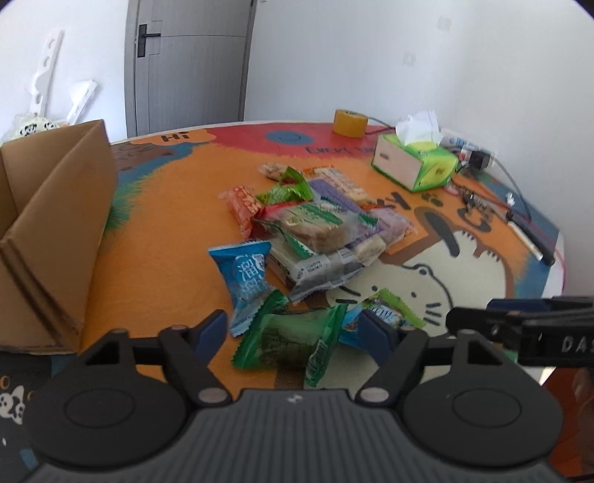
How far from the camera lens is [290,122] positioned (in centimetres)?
60.9

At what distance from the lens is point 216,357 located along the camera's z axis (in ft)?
0.521

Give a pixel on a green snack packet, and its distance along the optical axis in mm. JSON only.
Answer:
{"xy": [290, 340], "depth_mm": 147}

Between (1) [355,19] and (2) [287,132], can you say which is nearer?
(2) [287,132]

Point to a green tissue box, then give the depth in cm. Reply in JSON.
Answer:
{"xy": [416, 164], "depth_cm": 36.4}

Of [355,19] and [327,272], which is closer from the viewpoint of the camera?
[327,272]

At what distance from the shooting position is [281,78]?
1.381 metres

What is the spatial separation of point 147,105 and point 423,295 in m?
1.918

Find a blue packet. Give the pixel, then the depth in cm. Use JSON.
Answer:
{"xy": [247, 277], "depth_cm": 17.5}

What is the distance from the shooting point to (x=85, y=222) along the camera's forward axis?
163mm

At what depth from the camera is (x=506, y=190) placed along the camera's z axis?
1.816ft

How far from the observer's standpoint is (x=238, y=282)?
0.577 feet

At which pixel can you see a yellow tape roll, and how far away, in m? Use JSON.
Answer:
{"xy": [349, 123], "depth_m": 0.566}

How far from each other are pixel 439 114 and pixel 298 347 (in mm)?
900

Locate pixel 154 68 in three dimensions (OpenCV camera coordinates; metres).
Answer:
(-0.896, -1.160, 1.321)

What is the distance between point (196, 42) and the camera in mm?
1356

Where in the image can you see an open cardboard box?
(48, 230)

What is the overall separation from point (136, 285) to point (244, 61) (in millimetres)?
1993

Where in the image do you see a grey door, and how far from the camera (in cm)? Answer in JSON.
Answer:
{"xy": [189, 63], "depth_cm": 143.7}

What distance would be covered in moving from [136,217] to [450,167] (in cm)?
47.3

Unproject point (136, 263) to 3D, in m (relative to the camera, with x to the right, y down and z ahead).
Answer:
(-0.133, 0.012, 0.207)

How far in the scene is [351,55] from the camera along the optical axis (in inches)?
36.87

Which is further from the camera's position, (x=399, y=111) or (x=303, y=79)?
(x=303, y=79)
